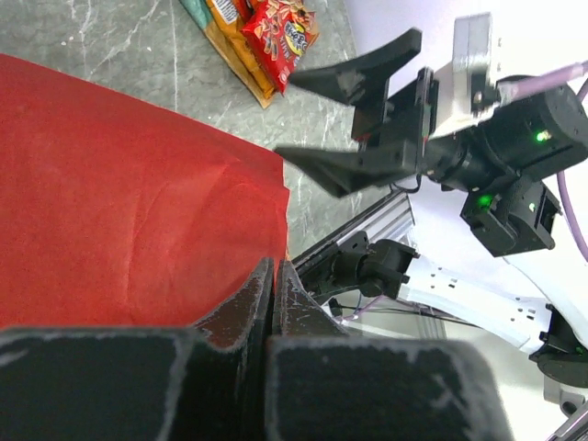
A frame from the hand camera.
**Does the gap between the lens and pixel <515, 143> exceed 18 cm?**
yes

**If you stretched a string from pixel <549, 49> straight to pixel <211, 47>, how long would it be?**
52.1 cm

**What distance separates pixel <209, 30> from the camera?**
47.6 cm

